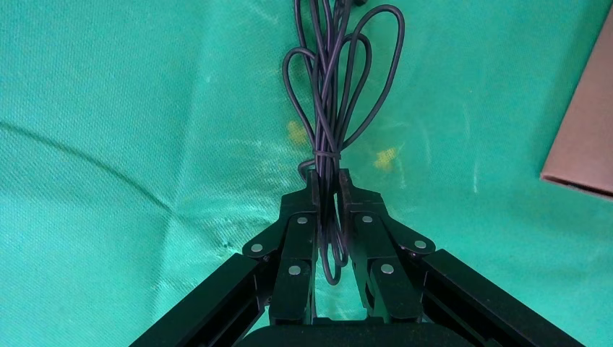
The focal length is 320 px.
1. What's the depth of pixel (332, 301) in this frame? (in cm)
20.6 cm, roughly.
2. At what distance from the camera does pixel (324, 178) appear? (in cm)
15.0 cm.
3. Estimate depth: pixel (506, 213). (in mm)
Maybe 225 mm.
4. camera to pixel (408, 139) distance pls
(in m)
Somewhere near 0.188 m.
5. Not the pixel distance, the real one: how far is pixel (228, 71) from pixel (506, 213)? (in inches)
Looks like 8.3 in.
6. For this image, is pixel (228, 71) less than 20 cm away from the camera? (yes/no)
yes
